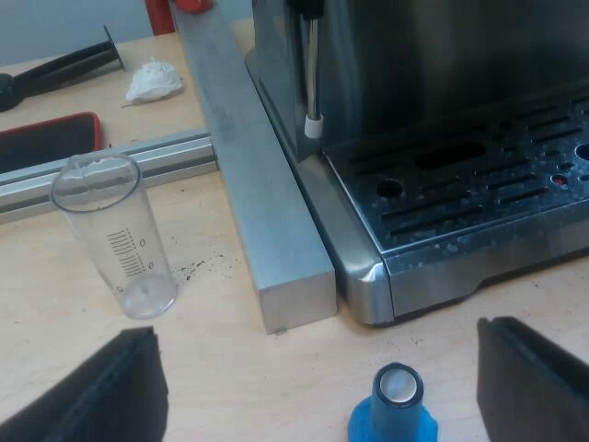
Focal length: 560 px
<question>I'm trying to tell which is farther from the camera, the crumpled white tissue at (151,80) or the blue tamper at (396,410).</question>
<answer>It would be the crumpled white tissue.</answer>
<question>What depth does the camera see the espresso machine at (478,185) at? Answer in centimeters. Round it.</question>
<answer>The depth is 39 cm.</answer>
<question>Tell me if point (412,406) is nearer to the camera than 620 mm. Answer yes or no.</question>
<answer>yes</answer>
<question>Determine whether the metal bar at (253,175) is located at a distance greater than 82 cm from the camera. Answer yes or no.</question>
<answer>no</answer>
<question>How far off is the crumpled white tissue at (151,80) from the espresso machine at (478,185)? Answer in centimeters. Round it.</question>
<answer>Best guess: 35 cm.</answer>
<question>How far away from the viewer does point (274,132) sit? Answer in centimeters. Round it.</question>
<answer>Its depth is about 46 cm.</answer>
